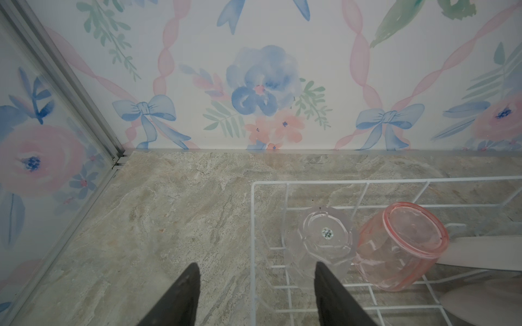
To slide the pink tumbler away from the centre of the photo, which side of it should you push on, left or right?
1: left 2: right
1

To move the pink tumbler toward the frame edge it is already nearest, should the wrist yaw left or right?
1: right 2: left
2

